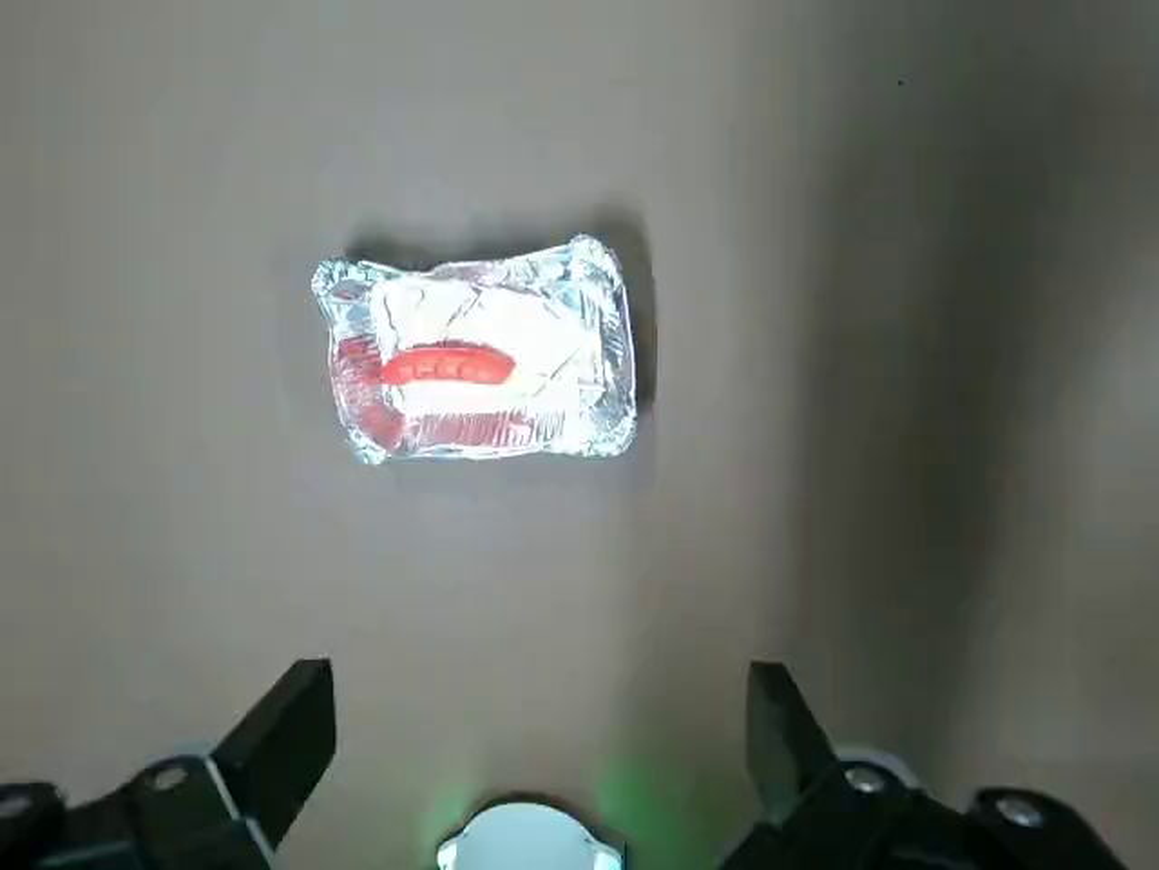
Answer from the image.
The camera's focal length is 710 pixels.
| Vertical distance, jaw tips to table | 0.409 meters |
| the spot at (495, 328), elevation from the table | 0.017 meters |
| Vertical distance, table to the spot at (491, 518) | 0.000 meters |
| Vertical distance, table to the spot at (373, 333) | 0.016 meters |
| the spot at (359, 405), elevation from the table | 0.040 meters |
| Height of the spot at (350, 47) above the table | 0.000 meters |
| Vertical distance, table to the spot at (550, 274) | 0.021 meters |
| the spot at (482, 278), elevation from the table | 0.024 meters |
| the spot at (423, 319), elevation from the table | 0.018 meters |
